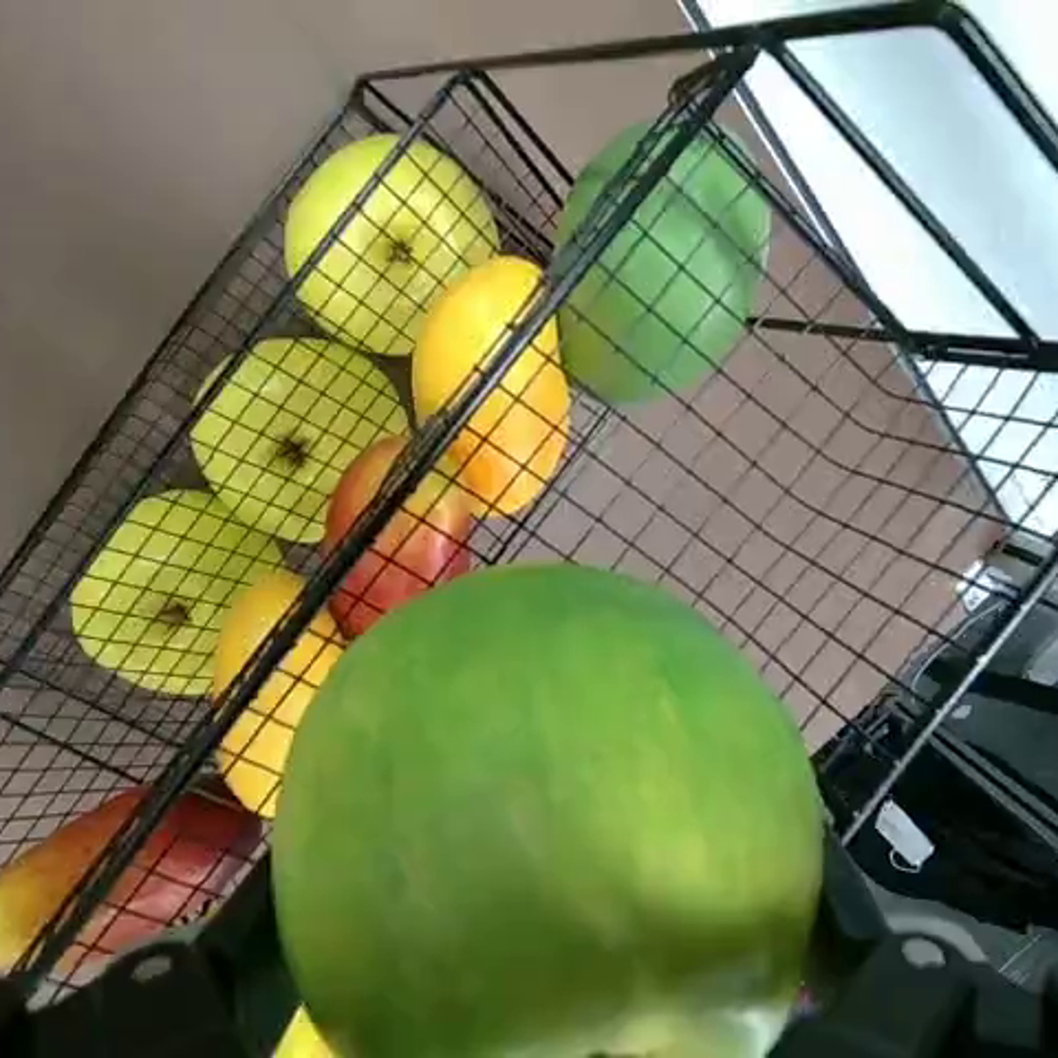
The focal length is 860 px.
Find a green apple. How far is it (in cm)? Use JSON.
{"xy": [175, 578], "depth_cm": 43.8}
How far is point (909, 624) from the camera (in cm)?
70.0
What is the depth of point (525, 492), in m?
0.383
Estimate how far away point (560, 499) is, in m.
0.573
